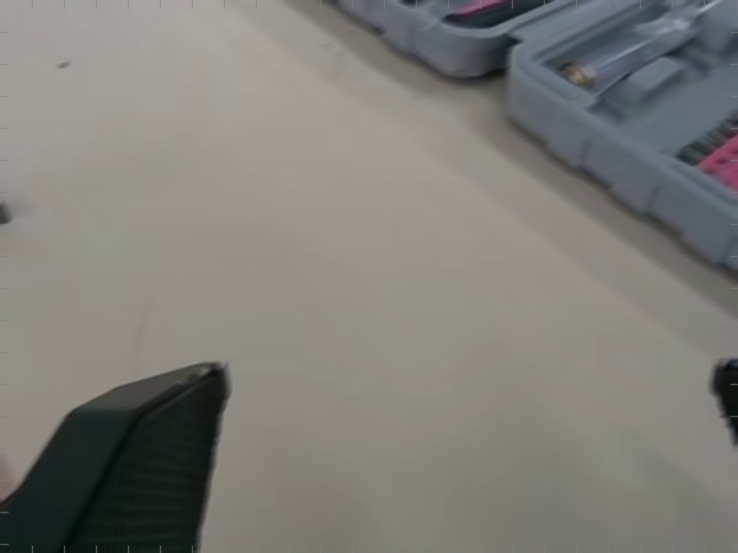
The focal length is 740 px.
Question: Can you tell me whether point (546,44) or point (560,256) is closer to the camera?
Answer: point (560,256)

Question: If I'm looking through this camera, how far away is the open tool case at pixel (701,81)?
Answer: 0.24 meters

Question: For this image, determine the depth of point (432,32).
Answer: 0.24 meters

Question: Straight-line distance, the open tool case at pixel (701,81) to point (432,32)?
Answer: 0.09 meters

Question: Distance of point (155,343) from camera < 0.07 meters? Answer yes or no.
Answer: no

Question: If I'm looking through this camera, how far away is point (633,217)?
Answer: 0.21 meters

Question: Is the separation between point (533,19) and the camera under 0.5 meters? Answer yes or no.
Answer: yes

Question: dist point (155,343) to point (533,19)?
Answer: 0.16 meters

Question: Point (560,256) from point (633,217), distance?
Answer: 0.03 meters

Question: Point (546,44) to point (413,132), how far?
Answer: 0.05 meters

